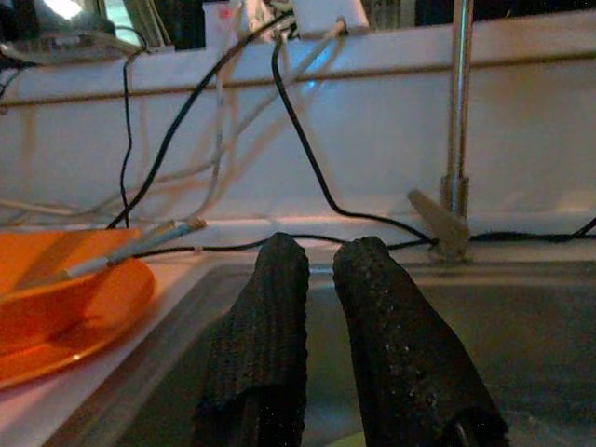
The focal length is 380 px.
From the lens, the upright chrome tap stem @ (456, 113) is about 35.8 centimeters away.
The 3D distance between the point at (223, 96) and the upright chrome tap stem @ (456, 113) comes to 24.8 centimeters.
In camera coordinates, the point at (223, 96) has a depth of 41.8 centimeters.
